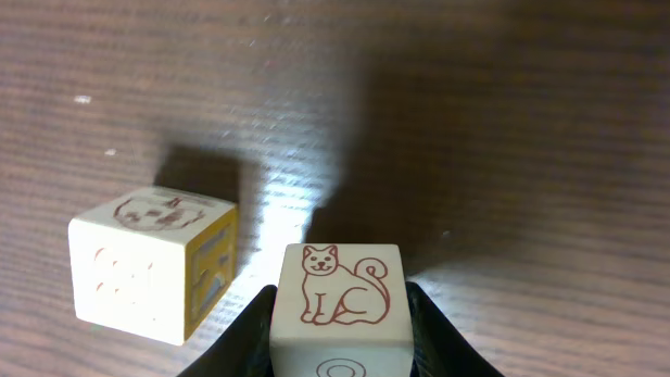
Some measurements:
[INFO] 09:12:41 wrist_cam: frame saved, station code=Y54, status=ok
[request] Now determine: point (408, 274) or the cream block near (339, 285), which is farther from the camera?
[reply] point (408, 274)
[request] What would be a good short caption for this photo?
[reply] Picture blocks on dark wood
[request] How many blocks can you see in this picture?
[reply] There are two blocks in view.
[request] Depth estimate for point (186, 150), please. Give it in meters. Roughly is fine. Leave out the unit.
[reply] 0.11
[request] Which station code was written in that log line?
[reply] The station code in the log line is Y54.
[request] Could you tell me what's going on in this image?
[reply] A cream block with a red drawing of a sitting cat-like animal is between dark gripper fingers above a brown, speckled wood-grain surface, with another decorated block to its left.
